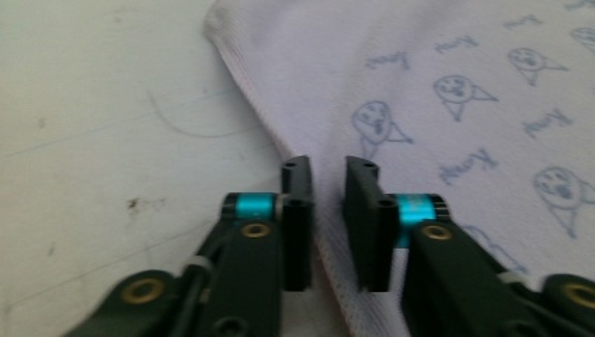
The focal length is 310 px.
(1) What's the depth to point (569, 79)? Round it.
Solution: Looks like 16 cm.
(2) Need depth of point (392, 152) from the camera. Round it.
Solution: Approximately 12 cm.
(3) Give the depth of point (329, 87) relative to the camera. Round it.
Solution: The depth is 14 cm.
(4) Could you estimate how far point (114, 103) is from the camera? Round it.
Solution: 13 cm.
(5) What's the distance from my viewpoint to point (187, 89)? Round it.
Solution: Around 14 cm.
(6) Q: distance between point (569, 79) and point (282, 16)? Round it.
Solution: It's about 16 cm.
